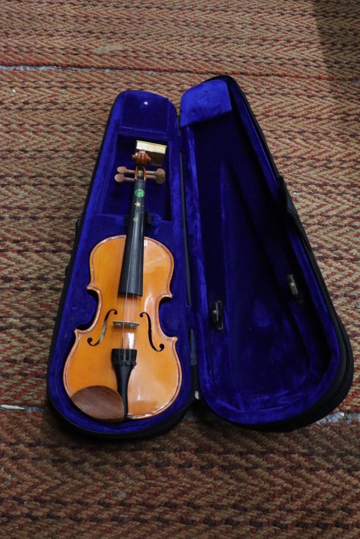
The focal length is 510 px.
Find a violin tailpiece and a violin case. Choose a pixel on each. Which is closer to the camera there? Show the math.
Violin tailpiece: at (123, 370), depth ≈ 72.9 cm
Violin case: at (217, 270), depth ≈ 88.9 cm
Compare the depths: 72.9 < 88.9
Closer to the camera: violin tailpiece
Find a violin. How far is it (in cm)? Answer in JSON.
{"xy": [128, 317], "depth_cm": 77.9}
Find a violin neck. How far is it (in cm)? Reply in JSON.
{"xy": [134, 244], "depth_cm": 82.8}
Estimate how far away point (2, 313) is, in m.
0.907
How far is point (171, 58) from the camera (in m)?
1.188
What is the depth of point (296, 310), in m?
0.817
